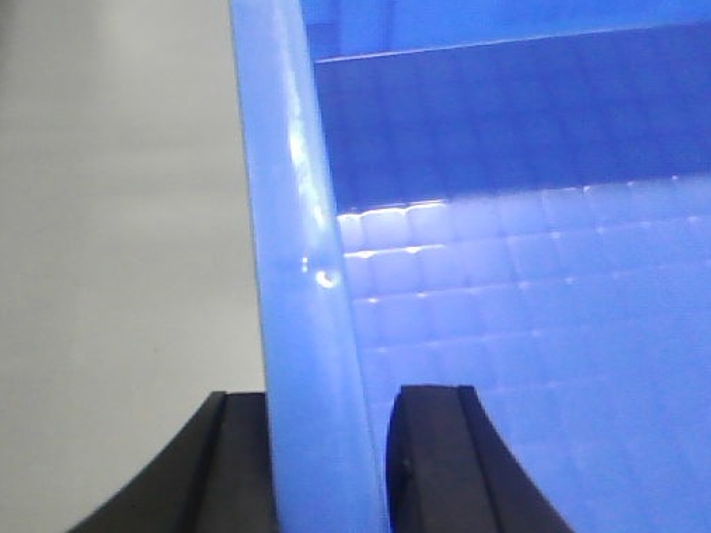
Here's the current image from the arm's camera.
Input: the depth at the point at (x=565, y=250) in cm? A rough figure will do.
Output: 29 centimeters.
Input: For this image, determine the depth of the point at (x=497, y=239). (in cm) A rough figure will do.
Output: It's 30 centimeters away.
Input: The point at (x=535, y=265) and the point at (x=586, y=72): which one is nearer to the camera?
Output: The point at (x=535, y=265) is nearer the lens.
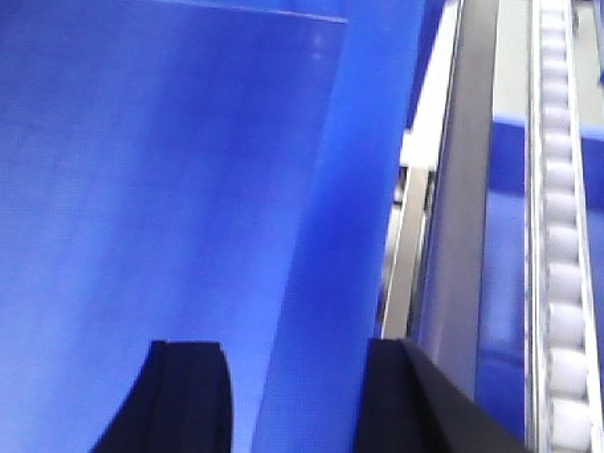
Input: the depth at the white roller track at (x=560, y=240) in cm? A rough figure will do.
Output: 48 centimeters.
Input: For this image, determine the depth of the point at (x=225, y=119). (in cm) A rough figure will do.
Output: It's 31 centimeters away.
Input: The point at (x=174, y=447) and the point at (x=207, y=110): which one is nearer to the camera?
Output: The point at (x=174, y=447) is nearer the lens.
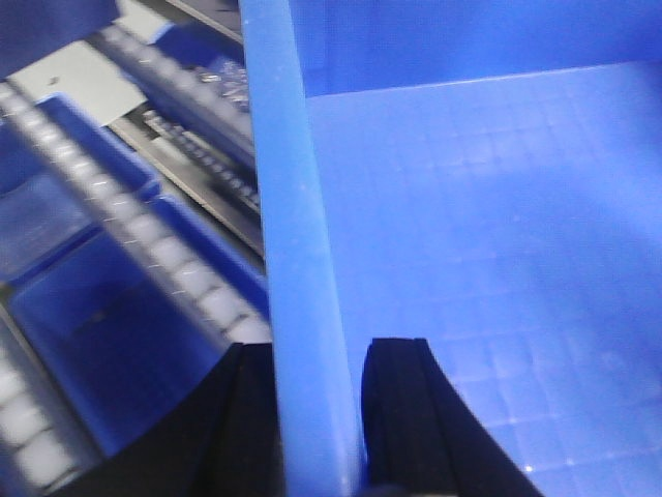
Input: the depth at the blue bin at (x=497, y=207) in cm? A rough figure will do.
Output: 31 centimeters.
Input: For this image, determine the depth of the point at (x=398, y=144). (in cm) A rough figure will do.
Output: It's 32 centimeters away.
Input: The point at (x=530, y=264) and the point at (x=313, y=446): which one is nearer to the camera?
Output: The point at (x=313, y=446) is nearer the lens.
